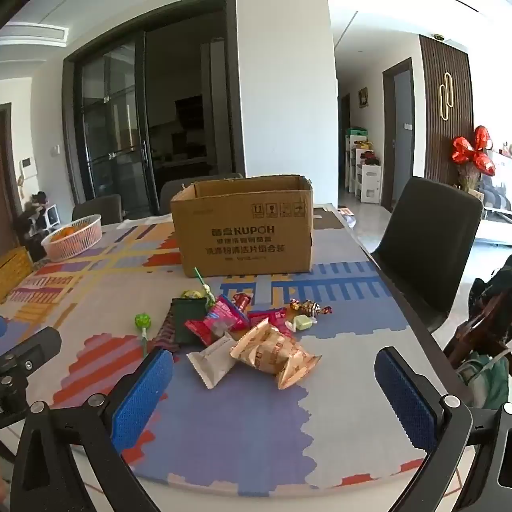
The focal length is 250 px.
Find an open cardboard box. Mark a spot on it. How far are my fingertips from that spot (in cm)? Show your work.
Where the fingertips would meet: at (276, 342), depth ≈ 12.9 cm
Open cardboard box: at (245, 232), depth ≈ 39.2 cm
Forward = object depth − fingertip depth = 39.2 − 12.9 = 26.3 cm
Right of the fingertips ≈ -4.8 cm
Down from the fingertips ≈ -10.5 cm
Straight-line distance = √(forward² + right² + down²) = √(26.3² + (-4.8)² + (-10.5)²) = 28.7 cm
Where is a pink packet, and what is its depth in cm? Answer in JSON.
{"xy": [219, 323], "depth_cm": 29.2}
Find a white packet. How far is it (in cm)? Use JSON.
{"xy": [213, 359], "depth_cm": 25.2}
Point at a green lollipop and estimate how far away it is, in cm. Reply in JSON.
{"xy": [142, 321], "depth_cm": 31.3}
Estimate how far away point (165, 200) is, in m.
0.94
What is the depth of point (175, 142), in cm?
316.9
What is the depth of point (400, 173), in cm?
303.5
